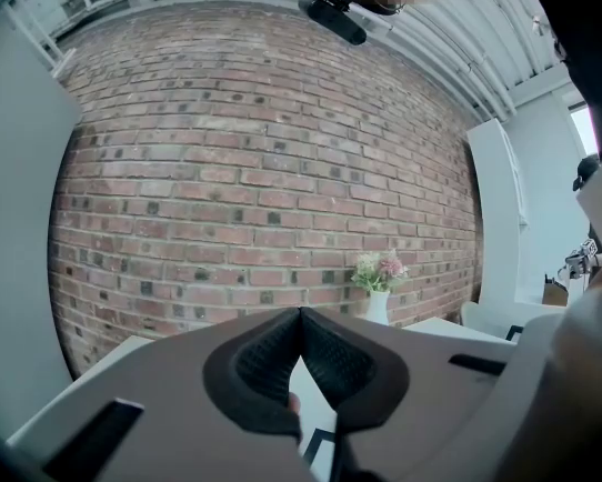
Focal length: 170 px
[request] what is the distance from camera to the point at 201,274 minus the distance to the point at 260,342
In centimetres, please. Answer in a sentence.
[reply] My estimate is 38.1cm.
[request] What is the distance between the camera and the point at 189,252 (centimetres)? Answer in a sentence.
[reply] The depth is 43.7cm.
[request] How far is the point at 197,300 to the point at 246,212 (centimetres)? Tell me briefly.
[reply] Best guess: 30.2cm.
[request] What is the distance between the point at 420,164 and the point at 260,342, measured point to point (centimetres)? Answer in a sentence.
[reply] They're about 98.8cm apart.
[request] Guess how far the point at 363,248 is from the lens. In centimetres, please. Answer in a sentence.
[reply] I'd say 59.2cm.
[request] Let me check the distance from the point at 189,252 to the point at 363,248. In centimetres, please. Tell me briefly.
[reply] Close to 57.3cm.
